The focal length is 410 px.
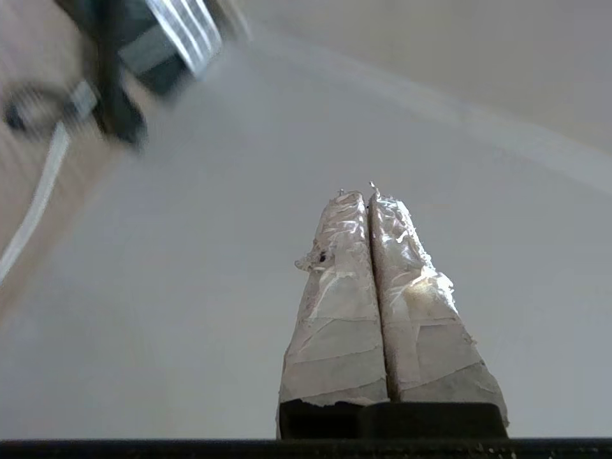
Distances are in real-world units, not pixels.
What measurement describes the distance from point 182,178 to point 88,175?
137 mm

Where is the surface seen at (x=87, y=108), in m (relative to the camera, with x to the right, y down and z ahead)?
(-0.300, -0.167, 0.583)

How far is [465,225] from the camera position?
50.2cm

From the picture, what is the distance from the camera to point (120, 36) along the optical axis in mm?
503

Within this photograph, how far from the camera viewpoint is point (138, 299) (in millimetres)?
603

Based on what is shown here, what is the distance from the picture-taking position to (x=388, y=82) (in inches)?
20.31

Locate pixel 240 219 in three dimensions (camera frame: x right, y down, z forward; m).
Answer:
(-0.091, -0.014, 0.592)

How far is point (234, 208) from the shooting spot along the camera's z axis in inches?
23.66

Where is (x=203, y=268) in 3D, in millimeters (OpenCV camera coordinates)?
(-142, 55, 587)

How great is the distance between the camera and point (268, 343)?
533 millimetres

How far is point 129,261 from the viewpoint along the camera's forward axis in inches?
24.66

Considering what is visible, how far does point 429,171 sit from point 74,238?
551 mm

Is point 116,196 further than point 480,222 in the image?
Yes

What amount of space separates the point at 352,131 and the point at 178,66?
0.27 metres

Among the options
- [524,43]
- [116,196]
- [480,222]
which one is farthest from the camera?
[116,196]

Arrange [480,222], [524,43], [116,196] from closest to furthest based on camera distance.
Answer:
[524,43], [480,222], [116,196]

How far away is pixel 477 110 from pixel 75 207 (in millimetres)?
587

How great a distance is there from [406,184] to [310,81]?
231 mm

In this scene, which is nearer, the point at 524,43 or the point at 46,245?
the point at 524,43

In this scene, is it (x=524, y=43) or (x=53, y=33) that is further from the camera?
(x=53, y=33)

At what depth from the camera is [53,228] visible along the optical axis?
2.080ft

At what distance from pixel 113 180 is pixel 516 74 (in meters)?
0.59

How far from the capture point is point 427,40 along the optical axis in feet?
1.34
